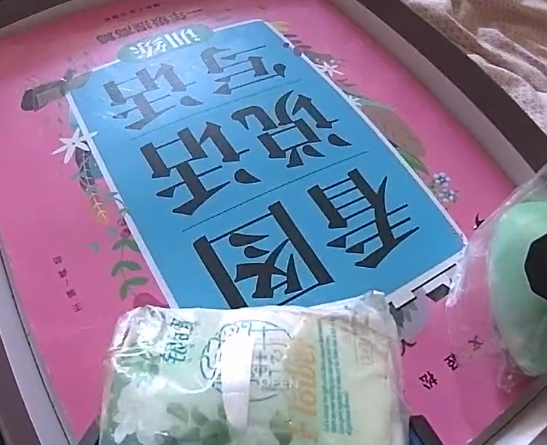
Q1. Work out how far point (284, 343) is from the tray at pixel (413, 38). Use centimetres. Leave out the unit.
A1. 18.7

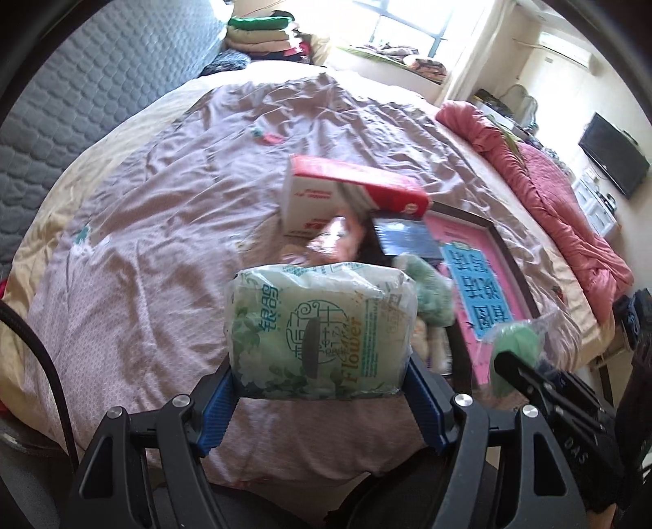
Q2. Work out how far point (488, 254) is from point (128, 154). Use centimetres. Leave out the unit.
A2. 69.0

